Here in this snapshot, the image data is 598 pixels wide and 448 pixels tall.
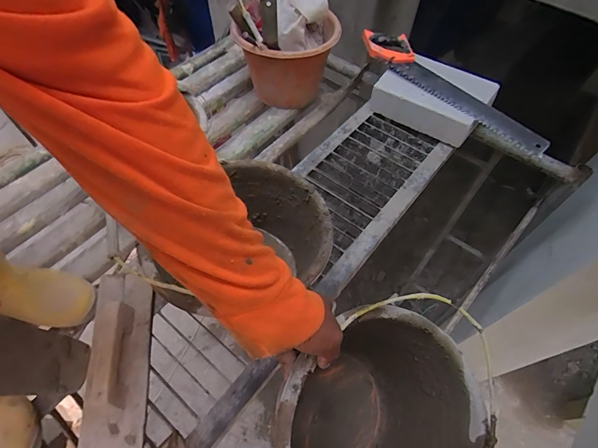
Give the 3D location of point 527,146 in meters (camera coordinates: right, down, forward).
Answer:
(0.510, -0.174, 0.799)

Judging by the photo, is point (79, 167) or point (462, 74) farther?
point (462, 74)

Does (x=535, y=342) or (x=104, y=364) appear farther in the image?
(x=535, y=342)

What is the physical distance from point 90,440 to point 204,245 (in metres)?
0.47

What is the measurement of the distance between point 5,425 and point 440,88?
1083 mm

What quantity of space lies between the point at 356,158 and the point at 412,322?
1.727 feet

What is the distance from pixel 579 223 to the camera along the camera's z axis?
0.93 metres

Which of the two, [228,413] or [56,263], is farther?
[56,263]

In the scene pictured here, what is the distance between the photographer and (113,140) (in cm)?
22.5

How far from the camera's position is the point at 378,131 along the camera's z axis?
3.120ft

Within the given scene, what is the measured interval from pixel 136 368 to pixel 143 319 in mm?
83

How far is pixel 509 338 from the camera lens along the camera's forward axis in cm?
100.0

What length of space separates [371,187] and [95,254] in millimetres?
636

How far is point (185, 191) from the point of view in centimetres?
25.6

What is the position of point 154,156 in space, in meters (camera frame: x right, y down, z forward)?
(-0.096, -0.045, 0.237)

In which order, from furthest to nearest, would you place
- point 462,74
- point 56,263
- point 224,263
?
point 462,74 > point 56,263 > point 224,263

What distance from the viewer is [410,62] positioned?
0.96m

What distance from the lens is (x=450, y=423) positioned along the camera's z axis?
0.50 metres

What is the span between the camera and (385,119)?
968mm

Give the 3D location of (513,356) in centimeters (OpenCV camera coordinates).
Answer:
(63.9, 39.5, 106.4)

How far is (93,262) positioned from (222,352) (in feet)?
6.44

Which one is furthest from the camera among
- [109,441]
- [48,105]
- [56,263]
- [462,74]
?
[462,74]

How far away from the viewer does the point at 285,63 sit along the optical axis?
3.000ft
